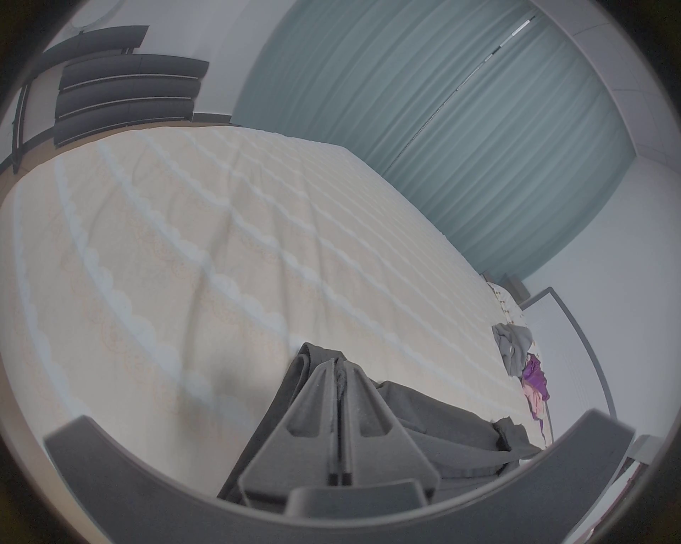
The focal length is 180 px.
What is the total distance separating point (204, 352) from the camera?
10.5 centimetres

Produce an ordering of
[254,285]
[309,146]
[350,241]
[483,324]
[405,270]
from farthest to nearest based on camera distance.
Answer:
[309,146], [483,324], [405,270], [350,241], [254,285]

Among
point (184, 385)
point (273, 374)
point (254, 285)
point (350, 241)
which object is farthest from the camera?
point (350, 241)

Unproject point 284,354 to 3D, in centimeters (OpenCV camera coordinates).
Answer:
(-4.5, 6.8, 14.0)

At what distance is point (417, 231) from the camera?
2.234 ft

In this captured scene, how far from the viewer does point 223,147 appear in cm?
27.3

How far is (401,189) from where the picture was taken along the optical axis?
4.448ft

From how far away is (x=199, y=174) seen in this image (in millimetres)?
198

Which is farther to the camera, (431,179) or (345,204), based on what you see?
(431,179)

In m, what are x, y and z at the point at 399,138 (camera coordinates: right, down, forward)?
(0.443, -1.006, 1.158)

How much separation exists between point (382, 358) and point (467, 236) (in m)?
1.65

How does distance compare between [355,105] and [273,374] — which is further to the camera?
[355,105]

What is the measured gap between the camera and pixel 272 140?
1.424ft

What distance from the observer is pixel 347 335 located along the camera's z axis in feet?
0.63

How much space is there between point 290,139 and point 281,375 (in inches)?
27.03

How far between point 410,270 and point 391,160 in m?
1.25

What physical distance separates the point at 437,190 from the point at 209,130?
1.48m

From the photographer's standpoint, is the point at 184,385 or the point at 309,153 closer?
the point at 184,385

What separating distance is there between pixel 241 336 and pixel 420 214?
1.18 m

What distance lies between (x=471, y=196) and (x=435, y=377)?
1538 mm

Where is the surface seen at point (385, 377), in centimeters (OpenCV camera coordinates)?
(4.9, 11.5, 18.2)

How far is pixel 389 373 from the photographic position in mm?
189

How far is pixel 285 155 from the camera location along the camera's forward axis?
1.332 feet
